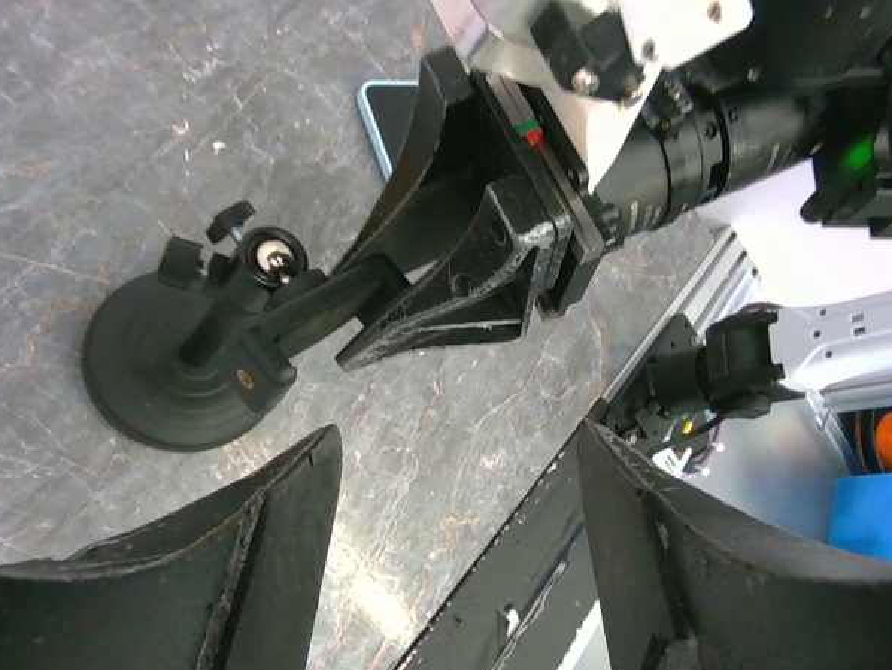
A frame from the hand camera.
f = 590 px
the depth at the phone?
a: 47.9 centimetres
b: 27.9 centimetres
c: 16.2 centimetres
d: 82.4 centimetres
a: 47.9 centimetres
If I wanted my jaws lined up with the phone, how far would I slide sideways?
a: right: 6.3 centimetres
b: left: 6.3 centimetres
b: left: 6.3 centimetres
